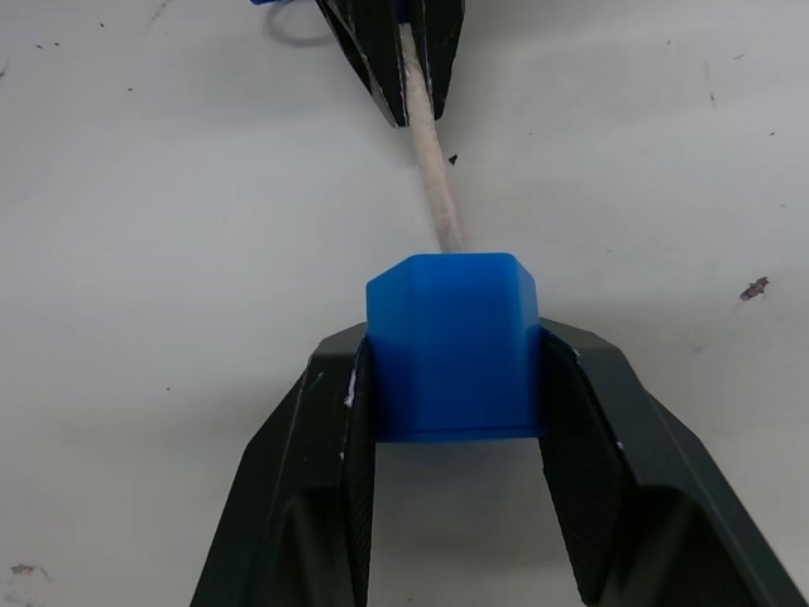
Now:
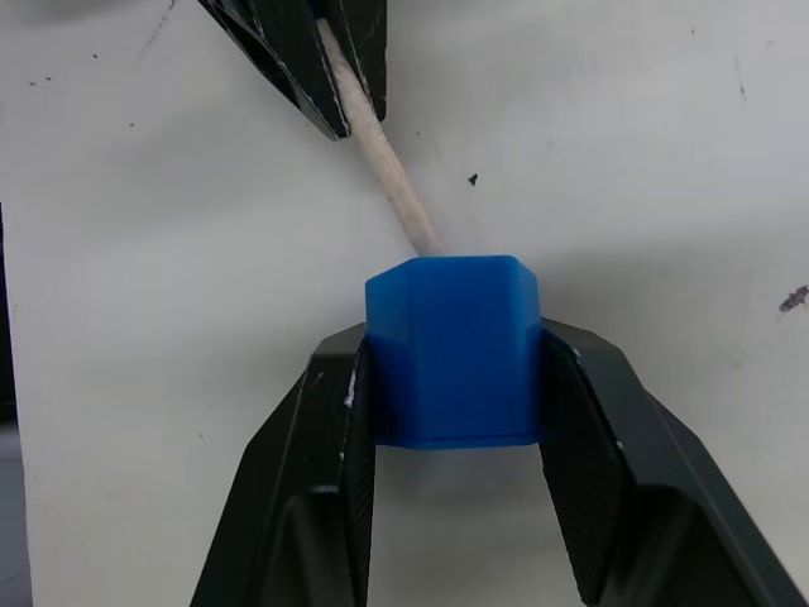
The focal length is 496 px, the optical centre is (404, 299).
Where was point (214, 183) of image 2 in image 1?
[279, 152]
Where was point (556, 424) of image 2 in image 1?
on the gripper
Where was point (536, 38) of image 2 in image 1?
[564, 67]
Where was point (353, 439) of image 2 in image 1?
on the gripper
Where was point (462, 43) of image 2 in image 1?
[502, 64]
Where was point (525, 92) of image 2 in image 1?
[551, 110]
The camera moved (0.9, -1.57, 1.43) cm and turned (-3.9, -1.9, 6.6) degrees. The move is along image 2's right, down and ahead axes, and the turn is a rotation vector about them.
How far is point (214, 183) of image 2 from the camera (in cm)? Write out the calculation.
In image 1: (279, 152)
Lens distortion: small
With the camera's turn undone = (279, 152) rotated by (3.9, 1.9, -6.6) degrees = (276, 131)
Disparity in x = 276 - 214 = 62 px
Pixels from centre = 276 - 404 = -128 px
Depth = (focal length × move right - pixels from centre × move ahead) / disparity = (496 × 0.9 - (-128) × 1.43) / 62 = (446.4 - (-183.04)) / 62 = 629.44 / 62 = 10.2 cm
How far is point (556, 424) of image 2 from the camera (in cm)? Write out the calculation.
In image 1: it moves with the camera, so can't triangulate
Estimated depth ≈ 7.7 cm
